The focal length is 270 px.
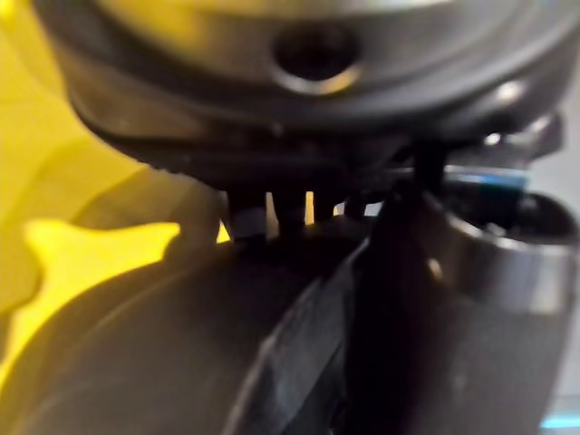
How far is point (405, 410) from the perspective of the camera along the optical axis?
0.046 m

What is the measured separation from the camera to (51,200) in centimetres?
9.5

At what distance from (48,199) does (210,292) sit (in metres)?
0.082

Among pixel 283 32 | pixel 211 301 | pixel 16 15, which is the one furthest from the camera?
pixel 16 15

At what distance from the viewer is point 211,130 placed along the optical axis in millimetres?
46

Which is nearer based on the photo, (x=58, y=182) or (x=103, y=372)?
(x=103, y=372)

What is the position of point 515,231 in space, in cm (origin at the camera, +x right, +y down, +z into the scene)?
(3.1, 0.0, 3.9)

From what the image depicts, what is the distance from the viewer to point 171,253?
3.84 inches

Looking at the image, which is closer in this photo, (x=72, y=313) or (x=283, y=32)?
(x=283, y=32)

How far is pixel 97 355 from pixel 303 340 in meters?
0.041

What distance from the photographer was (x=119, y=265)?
0.303 feet

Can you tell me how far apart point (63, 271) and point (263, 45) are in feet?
0.328

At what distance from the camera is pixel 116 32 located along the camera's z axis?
3.6 centimetres

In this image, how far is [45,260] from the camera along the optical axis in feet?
0.303

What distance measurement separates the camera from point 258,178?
63mm

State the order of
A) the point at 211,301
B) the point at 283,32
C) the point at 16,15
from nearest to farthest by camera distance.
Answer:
the point at 283,32 → the point at 211,301 → the point at 16,15

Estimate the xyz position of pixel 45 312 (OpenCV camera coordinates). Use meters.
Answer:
(-0.082, 0.025, 0.086)

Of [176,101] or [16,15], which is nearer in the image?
[176,101]

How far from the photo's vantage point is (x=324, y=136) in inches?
1.78

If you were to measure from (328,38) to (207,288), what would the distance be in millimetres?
52

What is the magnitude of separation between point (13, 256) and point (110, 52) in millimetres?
96

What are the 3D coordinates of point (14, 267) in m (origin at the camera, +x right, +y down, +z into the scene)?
(-0.097, 0.012, 0.090)
